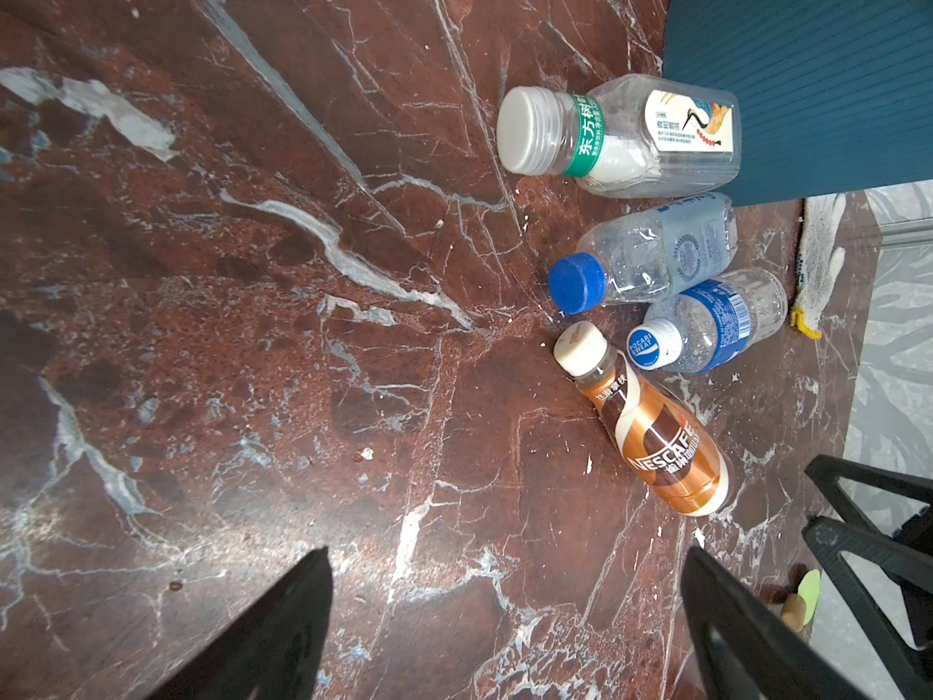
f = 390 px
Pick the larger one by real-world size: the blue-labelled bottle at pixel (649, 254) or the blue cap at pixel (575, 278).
blue-labelled bottle
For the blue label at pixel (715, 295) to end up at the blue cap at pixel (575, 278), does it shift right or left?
left
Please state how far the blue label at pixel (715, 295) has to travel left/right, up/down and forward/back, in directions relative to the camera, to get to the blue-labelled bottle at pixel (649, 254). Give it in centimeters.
6.3 to the left, 1.8 up, 4.4 back
